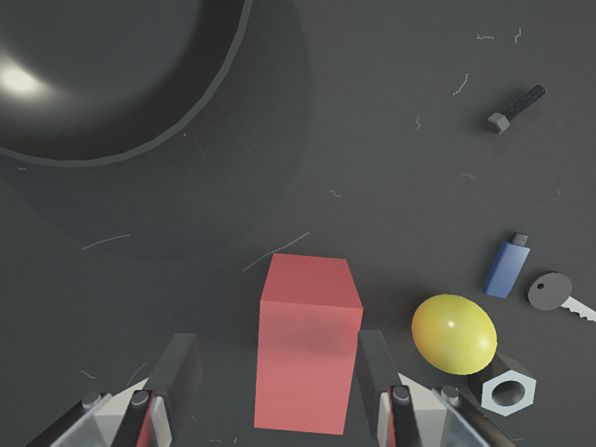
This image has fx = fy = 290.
Identify whichever of the bolt at x=513, y=110 and the nut at x=506, y=391 lies farther from the camera.
=> nut
depth from camera for the plug at x=507, y=266
In mm, please. Just the number.
=> 170
Range to the key at x=555, y=294 (mm)? Just the number.
=> 176
Estimate the camera's range to the ball at x=454, y=334. In mm, please. Just the number.
=> 146
